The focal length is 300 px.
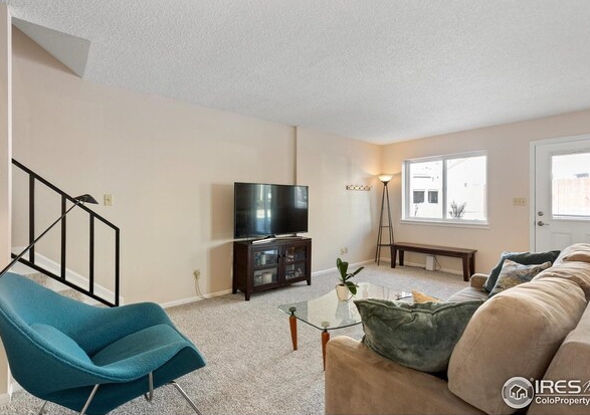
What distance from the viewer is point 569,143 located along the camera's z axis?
12.7 ft

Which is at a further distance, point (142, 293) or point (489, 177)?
point (489, 177)

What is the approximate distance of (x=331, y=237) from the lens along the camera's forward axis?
5.19 meters

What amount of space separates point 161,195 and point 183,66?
1435mm

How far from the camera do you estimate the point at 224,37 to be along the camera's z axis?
2248mm

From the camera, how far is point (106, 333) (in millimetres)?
1852

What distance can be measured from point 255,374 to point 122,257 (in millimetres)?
2021

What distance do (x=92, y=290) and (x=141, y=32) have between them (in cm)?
208

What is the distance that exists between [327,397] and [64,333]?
1.51 meters

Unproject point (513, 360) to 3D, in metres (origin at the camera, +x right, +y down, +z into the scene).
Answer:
(0.62, 0.43, 0.84)

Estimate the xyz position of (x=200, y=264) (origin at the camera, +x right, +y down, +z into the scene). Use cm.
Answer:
(-116, 71, 378)

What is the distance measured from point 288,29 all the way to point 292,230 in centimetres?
276

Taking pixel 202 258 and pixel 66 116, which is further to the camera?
pixel 202 258

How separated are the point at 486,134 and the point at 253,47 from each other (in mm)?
3966

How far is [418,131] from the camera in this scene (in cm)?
487

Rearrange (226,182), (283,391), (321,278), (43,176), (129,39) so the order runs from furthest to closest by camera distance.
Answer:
(321,278)
(226,182)
(43,176)
(129,39)
(283,391)

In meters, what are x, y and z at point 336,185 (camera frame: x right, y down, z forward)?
(0.72, -0.38, 5.27)

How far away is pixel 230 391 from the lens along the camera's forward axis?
1890 mm

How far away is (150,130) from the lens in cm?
342

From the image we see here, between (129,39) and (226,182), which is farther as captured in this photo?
(226,182)

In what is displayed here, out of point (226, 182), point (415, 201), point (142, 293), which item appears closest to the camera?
point (142, 293)

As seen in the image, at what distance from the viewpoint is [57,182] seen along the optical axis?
9.40 ft

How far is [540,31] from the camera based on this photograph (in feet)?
6.80
